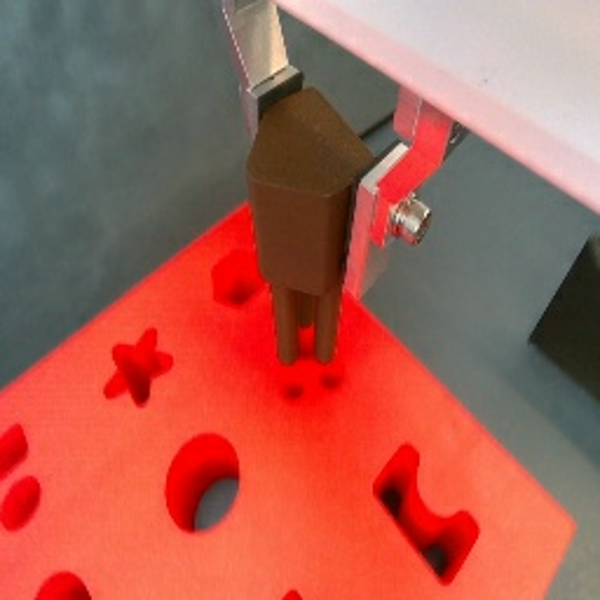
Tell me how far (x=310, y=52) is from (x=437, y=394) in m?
0.269

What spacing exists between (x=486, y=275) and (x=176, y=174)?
253 millimetres

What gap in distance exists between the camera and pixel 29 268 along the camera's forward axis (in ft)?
0.840

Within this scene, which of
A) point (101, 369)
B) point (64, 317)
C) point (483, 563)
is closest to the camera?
point (483, 563)

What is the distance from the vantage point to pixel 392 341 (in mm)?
204

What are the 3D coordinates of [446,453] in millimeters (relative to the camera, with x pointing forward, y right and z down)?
(173, 73, 54)

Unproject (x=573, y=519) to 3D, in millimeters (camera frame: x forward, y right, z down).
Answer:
(202, 155, 90)

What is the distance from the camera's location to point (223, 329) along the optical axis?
0.215 metres

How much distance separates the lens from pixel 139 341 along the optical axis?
0.705 ft

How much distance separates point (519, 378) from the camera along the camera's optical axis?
0.244 meters

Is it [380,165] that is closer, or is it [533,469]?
[380,165]

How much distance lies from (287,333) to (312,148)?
6.8 centimetres

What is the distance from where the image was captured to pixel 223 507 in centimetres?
20.8

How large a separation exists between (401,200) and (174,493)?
0.152 metres

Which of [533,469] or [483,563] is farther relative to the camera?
[533,469]

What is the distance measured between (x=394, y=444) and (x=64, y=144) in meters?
0.269

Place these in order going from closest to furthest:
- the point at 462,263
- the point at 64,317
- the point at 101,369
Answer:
the point at 101,369 < the point at 64,317 < the point at 462,263

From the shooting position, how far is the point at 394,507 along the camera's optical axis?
0.671 feet

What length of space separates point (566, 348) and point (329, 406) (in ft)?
0.544

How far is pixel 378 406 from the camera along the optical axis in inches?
7.34

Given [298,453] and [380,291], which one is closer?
[298,453]

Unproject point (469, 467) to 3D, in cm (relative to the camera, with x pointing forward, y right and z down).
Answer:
(16.9, 8.2, 5.7)

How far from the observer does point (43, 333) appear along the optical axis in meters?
0.261
